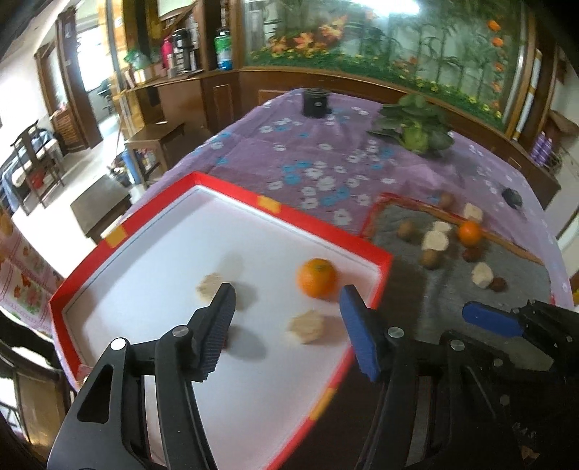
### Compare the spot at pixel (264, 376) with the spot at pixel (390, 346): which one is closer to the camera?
spot at pixel (390, 346)

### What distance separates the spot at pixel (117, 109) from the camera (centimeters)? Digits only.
135.7

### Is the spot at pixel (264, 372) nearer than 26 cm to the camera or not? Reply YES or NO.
YES

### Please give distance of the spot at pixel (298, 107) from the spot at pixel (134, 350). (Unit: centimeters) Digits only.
57.6

